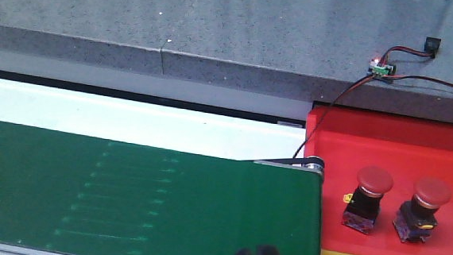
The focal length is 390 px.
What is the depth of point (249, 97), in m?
0.578
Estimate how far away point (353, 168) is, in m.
0.539
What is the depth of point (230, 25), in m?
0.606
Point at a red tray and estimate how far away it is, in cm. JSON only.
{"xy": [354, 139], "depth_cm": 58.3}
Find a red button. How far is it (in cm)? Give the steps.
Pixel: (375, 179)
Edge pixels: (358, 172), (391, 187)
Size in pixels = √((391 - 358)² + (187 - 172)²) = 36 px
True size ≈ 3.7 cm
Depth = focal length × true size / size in pixels = 390 × 3.7 / 36 = 40.1 cm
